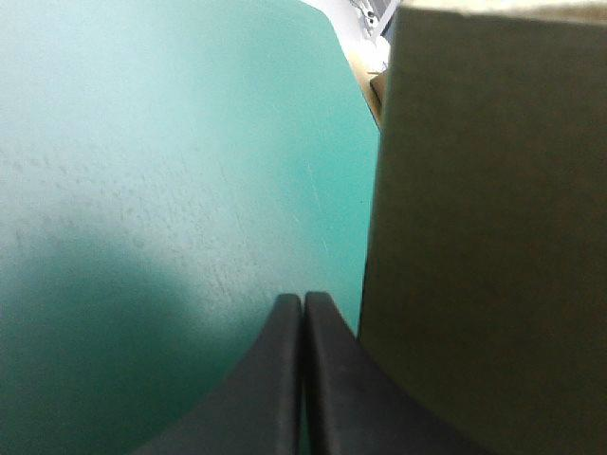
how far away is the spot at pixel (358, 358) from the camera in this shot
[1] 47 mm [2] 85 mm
2
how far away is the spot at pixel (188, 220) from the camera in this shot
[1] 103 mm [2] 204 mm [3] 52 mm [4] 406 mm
4
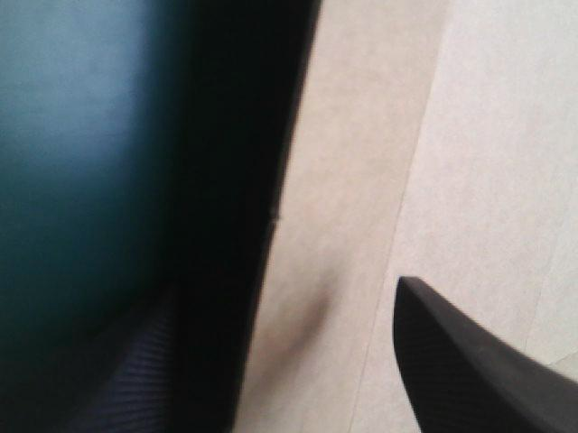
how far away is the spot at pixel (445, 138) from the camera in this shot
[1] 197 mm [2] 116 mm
1
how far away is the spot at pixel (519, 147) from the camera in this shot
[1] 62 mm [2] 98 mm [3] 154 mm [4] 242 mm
4
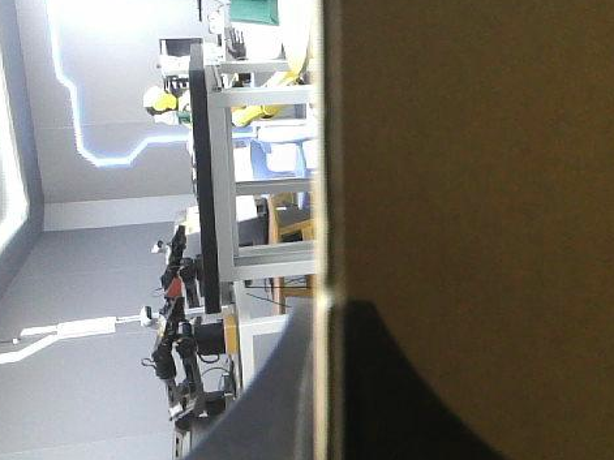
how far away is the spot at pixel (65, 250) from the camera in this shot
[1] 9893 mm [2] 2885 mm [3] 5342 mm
3
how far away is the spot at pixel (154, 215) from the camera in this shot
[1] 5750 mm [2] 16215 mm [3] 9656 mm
1
